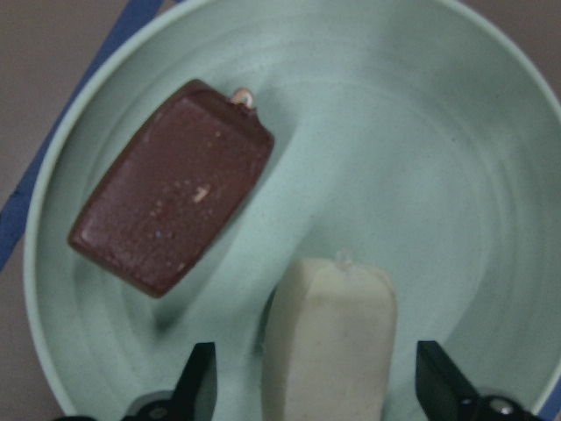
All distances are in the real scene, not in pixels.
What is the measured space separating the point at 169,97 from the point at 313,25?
6.2 cm

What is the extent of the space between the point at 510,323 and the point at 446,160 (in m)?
0.073

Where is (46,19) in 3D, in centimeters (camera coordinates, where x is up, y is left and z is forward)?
(6.6, 8.2, 13.9)

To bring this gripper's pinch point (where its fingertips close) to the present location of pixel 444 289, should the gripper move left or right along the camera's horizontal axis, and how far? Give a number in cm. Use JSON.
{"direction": "right", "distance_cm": 5.6}

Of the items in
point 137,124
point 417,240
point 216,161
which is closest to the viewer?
point 216,161

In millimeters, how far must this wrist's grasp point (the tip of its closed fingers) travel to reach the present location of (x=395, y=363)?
38

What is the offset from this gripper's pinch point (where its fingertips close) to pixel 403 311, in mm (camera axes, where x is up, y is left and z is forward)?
(16, -38, 10)

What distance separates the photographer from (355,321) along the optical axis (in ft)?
0.398

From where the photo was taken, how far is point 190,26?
126 mm

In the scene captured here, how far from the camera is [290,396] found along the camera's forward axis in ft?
0.394

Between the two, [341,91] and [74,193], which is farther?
[341,91]

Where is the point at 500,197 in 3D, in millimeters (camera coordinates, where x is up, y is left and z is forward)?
(5, -89, 167)

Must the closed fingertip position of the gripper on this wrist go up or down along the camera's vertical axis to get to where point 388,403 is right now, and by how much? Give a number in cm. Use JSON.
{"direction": "down", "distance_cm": 2.4}

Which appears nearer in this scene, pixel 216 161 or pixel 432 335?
pixel 216 161

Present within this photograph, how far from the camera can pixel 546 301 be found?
163 mm

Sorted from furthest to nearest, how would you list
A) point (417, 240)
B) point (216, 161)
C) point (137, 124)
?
point (417, 240)
point (137, 124)
point (216, 161)

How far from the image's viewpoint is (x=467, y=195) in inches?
6.61

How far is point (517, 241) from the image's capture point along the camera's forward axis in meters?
0.168

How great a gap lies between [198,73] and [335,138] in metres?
0.056

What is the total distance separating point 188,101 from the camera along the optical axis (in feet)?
0.360

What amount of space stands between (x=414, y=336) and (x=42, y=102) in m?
0.170

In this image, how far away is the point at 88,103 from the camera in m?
0.121

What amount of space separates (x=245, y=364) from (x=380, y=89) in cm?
12.0

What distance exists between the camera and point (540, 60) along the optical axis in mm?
171

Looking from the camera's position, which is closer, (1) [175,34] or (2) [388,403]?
(1) [175,34]

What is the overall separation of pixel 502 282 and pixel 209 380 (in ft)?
0.410

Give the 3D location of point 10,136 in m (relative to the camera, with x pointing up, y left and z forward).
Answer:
(0.026, 0.096, 0.141)
